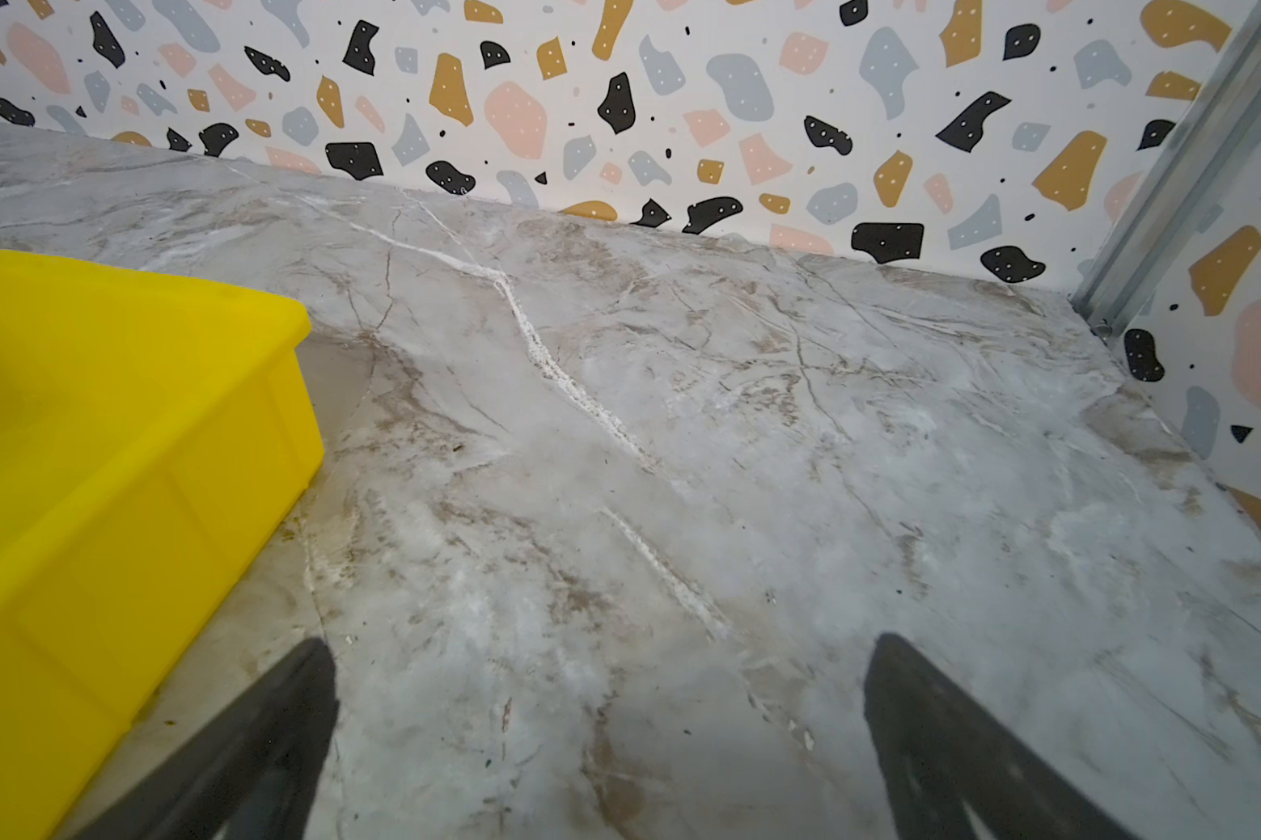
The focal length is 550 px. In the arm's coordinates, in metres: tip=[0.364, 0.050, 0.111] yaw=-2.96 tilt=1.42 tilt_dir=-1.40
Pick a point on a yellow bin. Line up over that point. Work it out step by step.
Yellow bin: at (48, 420)
Where the gripper would land: below the picture
Offset right in the picture ≈ -0.251 m
Offset up in the picture ≈ 0.146 m
Picture right, in the arm's axes = (cos(yaw), sin(yaw)) = (cos(-2.96), sin(-2.96)) = (-0.984, -0.181)
Picture up, in the arm's axes = (-sin(yaw), cos(yaw)) = (0.181, -0.984)
Move = offset right × picture right + offset up × picture up = -0.251 × (-0.984, -0.181) + 0.146 × (0.181, -0.984) = (0.273, -0.098) m
New position = tip + move = (0.364, 0.050) + (0.273, -0.098) = (0.637, -0.048) m
Distance to move = √(0.273² + (-0.098)²) = 0.290 m
Lined up already (within 0.02 m)? 0.290 ≥ 0.02, so no
